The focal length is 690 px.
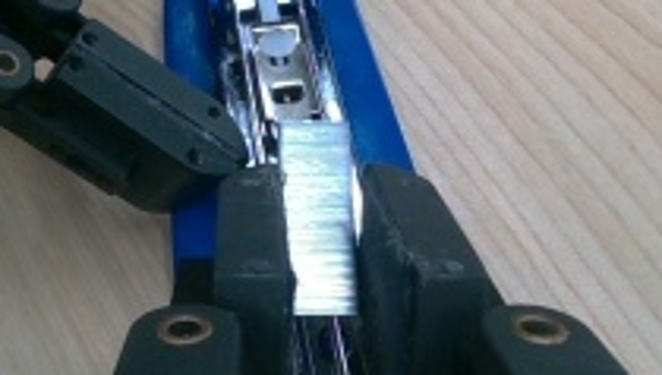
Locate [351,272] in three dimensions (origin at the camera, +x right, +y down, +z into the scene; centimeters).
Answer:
(0.3, 1.1, 9.3)

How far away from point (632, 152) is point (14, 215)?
0.149 meters

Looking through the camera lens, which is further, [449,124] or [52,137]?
[449,124]

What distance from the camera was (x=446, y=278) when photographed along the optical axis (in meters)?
0.073

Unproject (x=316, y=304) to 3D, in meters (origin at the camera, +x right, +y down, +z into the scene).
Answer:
(-0.002, 0.016, 0.092)

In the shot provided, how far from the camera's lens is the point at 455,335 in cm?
7.5

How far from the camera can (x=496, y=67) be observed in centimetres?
18.2

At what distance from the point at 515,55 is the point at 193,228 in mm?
98

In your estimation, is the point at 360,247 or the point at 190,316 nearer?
the point at 190,316

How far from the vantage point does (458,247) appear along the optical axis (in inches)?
3.05

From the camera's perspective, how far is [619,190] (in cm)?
16.9

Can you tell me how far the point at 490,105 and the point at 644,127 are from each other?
0.124ft

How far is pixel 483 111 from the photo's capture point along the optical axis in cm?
17.5

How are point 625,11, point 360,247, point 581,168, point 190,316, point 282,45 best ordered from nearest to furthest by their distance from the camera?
point 190,316, point 360,247, point 282,45, point 581,168, point 625,11

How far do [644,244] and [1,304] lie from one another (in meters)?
0.146

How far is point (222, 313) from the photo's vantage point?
0.068 meters

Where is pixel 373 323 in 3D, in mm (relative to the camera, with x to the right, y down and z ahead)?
(5, 17, 88)

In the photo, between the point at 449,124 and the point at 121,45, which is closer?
the point at 121,45

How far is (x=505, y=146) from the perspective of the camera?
0.172m

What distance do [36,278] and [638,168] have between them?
5.65 inches

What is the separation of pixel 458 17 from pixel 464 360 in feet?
0.431

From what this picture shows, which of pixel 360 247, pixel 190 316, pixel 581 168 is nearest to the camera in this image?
pixel 190 316

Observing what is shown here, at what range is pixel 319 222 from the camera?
0.096 metres
